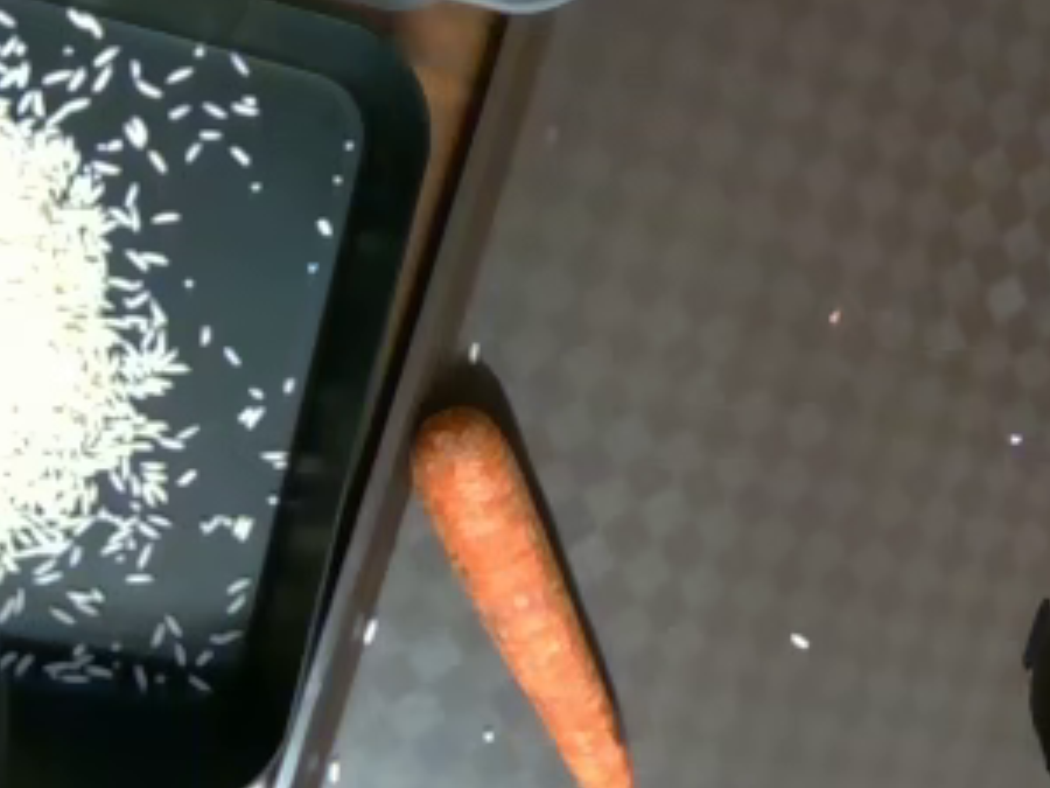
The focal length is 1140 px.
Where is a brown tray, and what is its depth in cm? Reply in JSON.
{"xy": [960, 145], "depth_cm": 34.1}
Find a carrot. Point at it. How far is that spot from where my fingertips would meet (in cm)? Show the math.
Where the fingertips would meet: pixel (497, 654), depth ≈ 9.5 cm
Carrot: pixel (537, 628), depth ≈ 30.0 cm
Forward = object depth − fingertip depth = 30.0 − 9.5 = 20.5 cm
Right of the fingertips ≈ 0.8 cm
Down from the fingertips ≈ 6.6 cm
Distance = √(forward² + right² + down²) = √(20.5² + 0.8² + 6.6²) = 21.6 cm
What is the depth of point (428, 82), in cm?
30.1
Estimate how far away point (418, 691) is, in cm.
31.3
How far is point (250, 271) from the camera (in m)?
0.293
